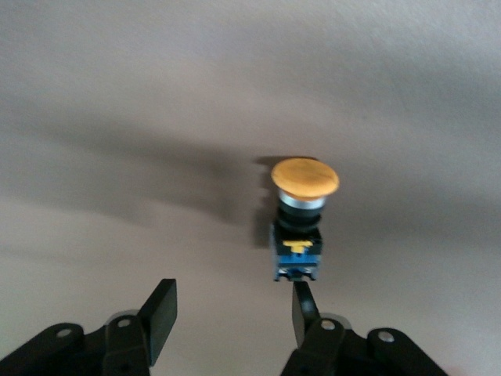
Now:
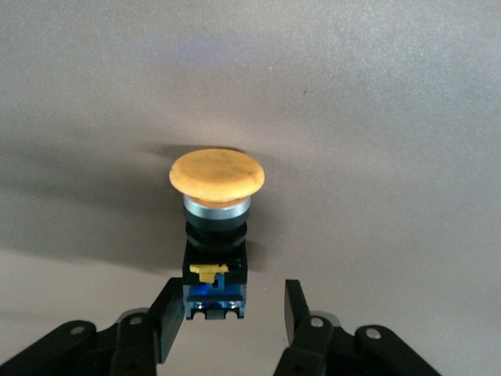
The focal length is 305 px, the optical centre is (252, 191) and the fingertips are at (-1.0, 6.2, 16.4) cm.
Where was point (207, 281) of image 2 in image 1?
[296, 252]
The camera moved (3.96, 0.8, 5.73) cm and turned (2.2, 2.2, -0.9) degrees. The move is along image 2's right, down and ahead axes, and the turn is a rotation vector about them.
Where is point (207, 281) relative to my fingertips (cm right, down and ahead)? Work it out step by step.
In image 1: (296, 252)
Lens distortion: small
With the camera's turn undone = (296, 252) rotated by (-2.2, -2.2, 0.9) degrees = (283, 265)
Parallax in x = 283 - 207 = 76 px
Pixels from centre = 283 - 252 = 31 px
Depth = (focal length * move right - pixels from centre * move ahead) / parallax = (305 * 3.96 - 31 * 5.73) / 76 = (1207.8 - 177.63) / 76 = 1030.17 / 76 = 13.6 cm
Right of the camera = (x - centre x) * depth / focal length = (207 - 252) * 13.6 / 305 = -2.0 cm
Down from the camera = (y - centre y) * depth / focal length = (281 - 191) * 13.6 / 305 = 4.0 cm
From the fingertips = (right, down, depth) - fingertips = (-2.0, 4.0, 13.6) - (-1.0, 6.2, 16.4) = (-1.0, -2.2, -2.8) cm
If I closed now, would that point be between the fingertips? no
